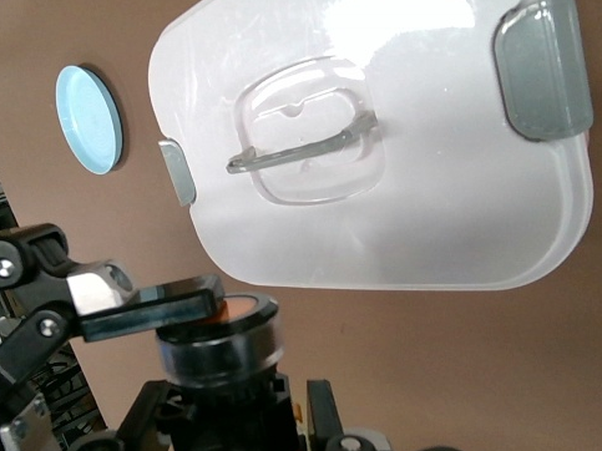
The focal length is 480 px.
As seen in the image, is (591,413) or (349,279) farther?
(591,413)

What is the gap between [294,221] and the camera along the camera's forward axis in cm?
37.5

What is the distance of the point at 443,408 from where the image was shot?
21.57 inches

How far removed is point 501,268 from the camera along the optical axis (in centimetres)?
28.5

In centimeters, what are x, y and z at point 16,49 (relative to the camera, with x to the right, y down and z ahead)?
(-55.4, -34.5, 90.0)

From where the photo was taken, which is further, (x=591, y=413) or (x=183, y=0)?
(x=183, y=0)

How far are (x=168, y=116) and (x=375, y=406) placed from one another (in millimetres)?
436

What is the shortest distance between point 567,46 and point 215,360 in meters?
0.214

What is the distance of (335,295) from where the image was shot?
59.3 cm

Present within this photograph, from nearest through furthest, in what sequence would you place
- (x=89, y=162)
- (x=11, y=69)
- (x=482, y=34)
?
(x=482, y=34) → (x=89, y=162) → (x=11, y=69)

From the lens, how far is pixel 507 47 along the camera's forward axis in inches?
9.48

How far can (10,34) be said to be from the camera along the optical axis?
895mm

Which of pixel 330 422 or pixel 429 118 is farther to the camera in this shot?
pixel 429 118

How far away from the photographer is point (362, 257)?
34.9cm

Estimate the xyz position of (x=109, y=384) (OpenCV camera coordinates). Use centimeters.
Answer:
(-51.5, 42.7, 125.6)

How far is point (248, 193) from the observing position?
39.5cm

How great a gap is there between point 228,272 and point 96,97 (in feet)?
1.528

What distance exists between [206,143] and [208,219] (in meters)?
0.073

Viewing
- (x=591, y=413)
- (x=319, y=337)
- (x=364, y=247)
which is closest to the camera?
(x=364, y=247)

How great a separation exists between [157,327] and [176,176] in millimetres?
320

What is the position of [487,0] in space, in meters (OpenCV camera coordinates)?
(0.090, -0.109, 0.238)

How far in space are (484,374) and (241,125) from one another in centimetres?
34.9

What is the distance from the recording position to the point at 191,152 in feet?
1.380
